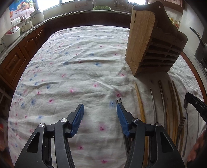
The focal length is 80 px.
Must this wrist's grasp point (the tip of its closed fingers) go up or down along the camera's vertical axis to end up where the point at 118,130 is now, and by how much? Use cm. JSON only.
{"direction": "down", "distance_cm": 3.6}

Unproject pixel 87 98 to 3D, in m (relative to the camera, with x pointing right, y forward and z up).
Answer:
(-0.021, 0.135, -0.023)

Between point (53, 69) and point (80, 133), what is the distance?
0.517 ft

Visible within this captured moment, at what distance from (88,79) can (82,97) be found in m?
0.039

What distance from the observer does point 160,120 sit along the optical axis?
4.28 inches

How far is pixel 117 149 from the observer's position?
0.090m

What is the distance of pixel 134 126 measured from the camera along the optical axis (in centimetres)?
6.9

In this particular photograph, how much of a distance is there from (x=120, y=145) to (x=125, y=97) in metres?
0.082

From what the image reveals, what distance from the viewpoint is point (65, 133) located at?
6.2 centimetres

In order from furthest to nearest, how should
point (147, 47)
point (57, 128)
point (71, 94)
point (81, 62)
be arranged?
1. point (81, 62)
2. point (71, 94)
3. point (147, 47)
4. point (57, 128)

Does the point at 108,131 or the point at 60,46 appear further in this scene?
the point at 60,46

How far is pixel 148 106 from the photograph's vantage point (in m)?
0.126

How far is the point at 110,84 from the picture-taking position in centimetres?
15.2

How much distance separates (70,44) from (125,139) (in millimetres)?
303

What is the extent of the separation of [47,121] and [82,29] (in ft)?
1.321

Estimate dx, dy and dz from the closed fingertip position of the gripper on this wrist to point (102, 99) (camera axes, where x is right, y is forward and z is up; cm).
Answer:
(0.4, 0.5, 1.0)

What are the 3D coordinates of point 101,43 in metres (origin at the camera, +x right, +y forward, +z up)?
(0.007, 0.236, 0.135)

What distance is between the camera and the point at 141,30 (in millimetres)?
101

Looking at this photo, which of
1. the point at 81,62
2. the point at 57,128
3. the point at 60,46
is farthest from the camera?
the point at 60,46

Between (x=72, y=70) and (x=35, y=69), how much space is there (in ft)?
0.432

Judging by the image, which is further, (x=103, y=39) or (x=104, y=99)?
(x=103, y=39)

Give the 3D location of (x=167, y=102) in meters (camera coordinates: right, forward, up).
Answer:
(0.153, 0.128, -0.039)

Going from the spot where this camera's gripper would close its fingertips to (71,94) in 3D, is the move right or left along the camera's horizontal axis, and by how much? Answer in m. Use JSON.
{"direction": "left", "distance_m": 0.051}

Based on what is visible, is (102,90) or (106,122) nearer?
(106,122)

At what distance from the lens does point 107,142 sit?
0.097 m

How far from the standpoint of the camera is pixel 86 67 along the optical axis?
0.174m

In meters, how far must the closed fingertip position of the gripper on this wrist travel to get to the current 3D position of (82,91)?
0.040
